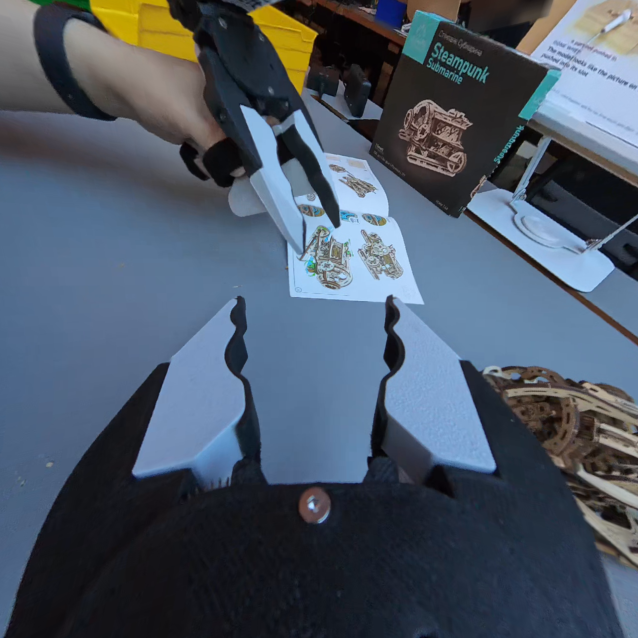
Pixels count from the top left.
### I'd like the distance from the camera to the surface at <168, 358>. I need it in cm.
Approximately 18.8 cm

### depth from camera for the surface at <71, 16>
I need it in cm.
Approximately 18.8 cm

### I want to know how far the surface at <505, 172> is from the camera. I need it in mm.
Approximately 2174 mm

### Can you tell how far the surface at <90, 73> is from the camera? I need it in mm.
Approximately 199 mm

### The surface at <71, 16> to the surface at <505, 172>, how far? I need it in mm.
Approximately 2784 mm

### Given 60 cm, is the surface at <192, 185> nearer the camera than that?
Yep

